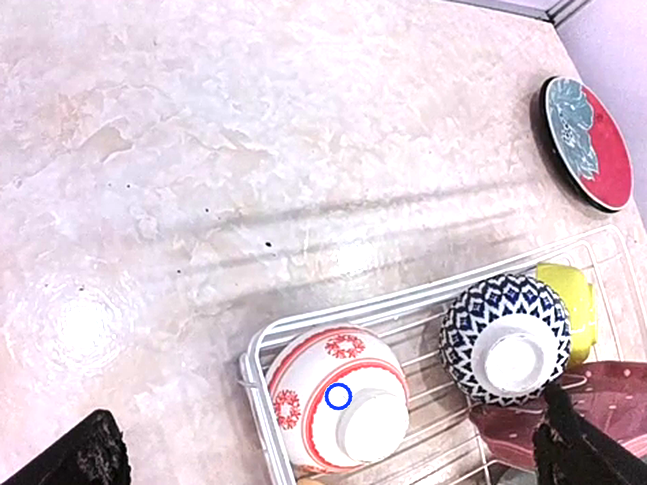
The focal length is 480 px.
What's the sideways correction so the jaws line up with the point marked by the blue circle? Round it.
0.01 m right.
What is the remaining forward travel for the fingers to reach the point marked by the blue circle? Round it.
0.13 m.
